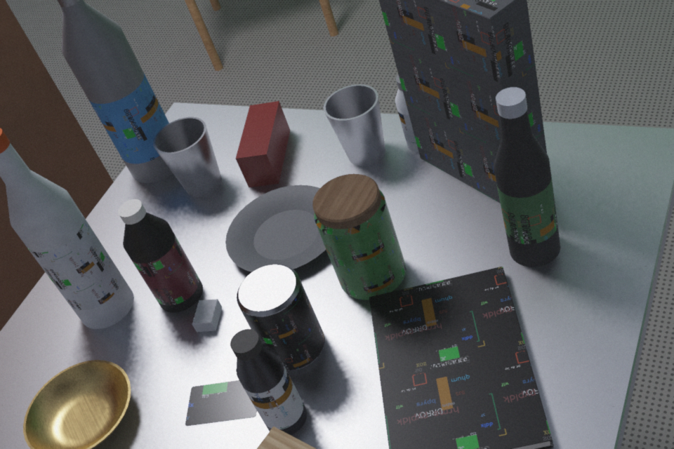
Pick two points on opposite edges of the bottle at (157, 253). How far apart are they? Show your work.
True size ≈ 5.9 cm
Edge pixels: (136, 267), (178, 241)
Size in the image = √((178 − 136)² + (267 − 241)²) = 49 px
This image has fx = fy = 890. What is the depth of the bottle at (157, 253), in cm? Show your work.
Distance from the camera = focal length × true size / size in the image = 890 × 5.9 / 49 = 107.2 cm
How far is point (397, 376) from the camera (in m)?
0.966
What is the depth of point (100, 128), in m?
2.738
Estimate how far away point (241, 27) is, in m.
2.945
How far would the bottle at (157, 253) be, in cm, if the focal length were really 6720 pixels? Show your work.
Distance from the camera = focal length × true size / size in the image = 6720 × 5.9 / 49 = 809.1 cm
